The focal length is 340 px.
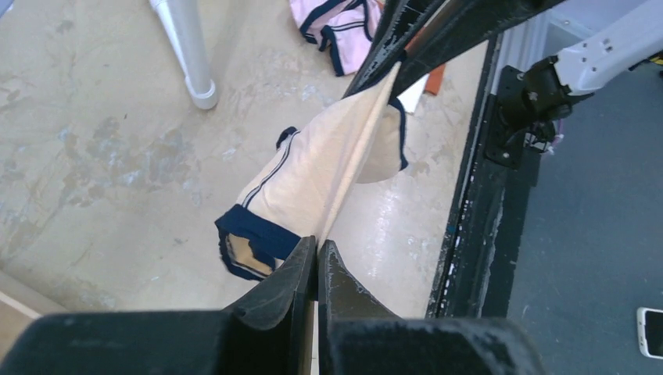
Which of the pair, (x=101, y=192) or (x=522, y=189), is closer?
(x=101, y=192)

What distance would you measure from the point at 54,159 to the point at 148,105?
135 millimetres

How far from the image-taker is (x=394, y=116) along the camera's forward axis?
154 mm

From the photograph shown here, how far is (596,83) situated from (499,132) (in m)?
0.17

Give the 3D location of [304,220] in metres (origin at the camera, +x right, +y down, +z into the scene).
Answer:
(-0.014, 0.015, 0.156)

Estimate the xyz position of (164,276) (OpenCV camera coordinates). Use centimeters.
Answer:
(-22.2, 11.4, 43.5)

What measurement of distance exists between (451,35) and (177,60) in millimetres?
487

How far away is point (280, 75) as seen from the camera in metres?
0.53

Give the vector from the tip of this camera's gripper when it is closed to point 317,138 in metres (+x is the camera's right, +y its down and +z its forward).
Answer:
(-0.001, -0.047, 0.004)

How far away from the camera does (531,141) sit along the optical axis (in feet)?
2.01

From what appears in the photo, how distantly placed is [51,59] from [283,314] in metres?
0.58

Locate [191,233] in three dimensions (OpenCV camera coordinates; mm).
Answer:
(-194, 61, 453)

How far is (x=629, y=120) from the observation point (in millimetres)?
685

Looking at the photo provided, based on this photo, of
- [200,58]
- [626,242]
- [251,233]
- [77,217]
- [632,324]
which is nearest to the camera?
[251,233]

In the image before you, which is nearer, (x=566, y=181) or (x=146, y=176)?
(x=146, y=176)

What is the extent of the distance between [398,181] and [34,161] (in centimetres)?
50.0

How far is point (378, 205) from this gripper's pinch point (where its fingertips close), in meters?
0.39

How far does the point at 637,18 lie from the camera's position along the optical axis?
38.1cm

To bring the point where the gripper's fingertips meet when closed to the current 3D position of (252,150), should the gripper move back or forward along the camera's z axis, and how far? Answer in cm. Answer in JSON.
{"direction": "forward", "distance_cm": 34.9}

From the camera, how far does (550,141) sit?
0.62m

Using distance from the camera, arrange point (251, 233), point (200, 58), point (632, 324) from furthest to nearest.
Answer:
point (632, 324)
point (200, 58)
point (251, 233)

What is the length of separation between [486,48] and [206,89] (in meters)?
0.53

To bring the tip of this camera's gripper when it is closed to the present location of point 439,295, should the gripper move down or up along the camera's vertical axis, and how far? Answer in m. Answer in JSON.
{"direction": "down", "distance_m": 0.140}

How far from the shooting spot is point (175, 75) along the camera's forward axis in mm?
492

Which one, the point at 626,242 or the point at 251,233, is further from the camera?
the point at 626,242

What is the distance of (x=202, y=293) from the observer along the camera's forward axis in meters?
0.44

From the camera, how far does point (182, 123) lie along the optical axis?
1.577 feet
